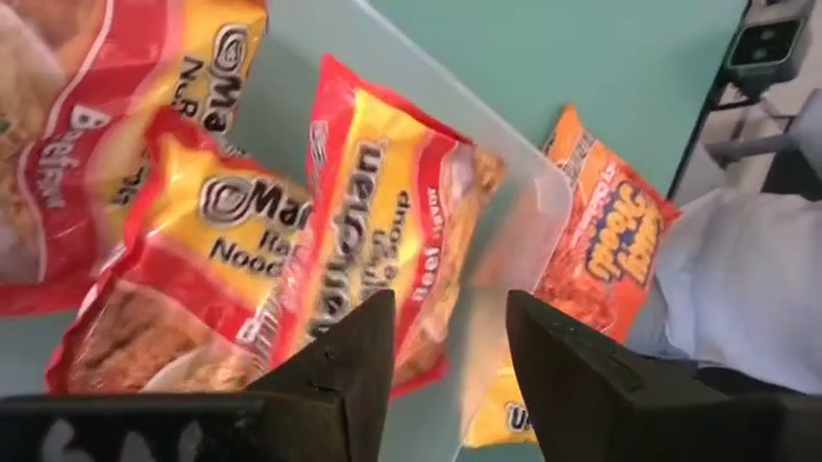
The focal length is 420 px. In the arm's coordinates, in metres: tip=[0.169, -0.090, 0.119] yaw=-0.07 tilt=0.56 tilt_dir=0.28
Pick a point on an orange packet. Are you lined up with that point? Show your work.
Orange packet: at (604, 231)
Where the gripper would land: (317, 239)
Offset right in the image ≈ 0.172 m
Offset up in the image ≈ -0.005 m
Image right, in the arm's axes = (cos(yaw), sin(yaw)) = (cos(-0.07), sin(-0.07)) = (0.998, -0.070)
Image up, in the arm's axes = (-sin(yaw), cos(yaw)) = (0.070, 0.998)
Move = offset right * image right + offset up * image up = 0.172 * (0.998, -0.070) + (-0.005) * (0.070, 0.998) = (0.171, -0.017) m
Goal = tip + move = (0.169, -0.090) + (0.171, -0.017) = (0.340, -0.107) m
Distance to move = sqrt(0.171^2 + (-0.017)^2) = 0.172 m
Lined up (within 0.02 m)? 0.172 >= 0.02, so no
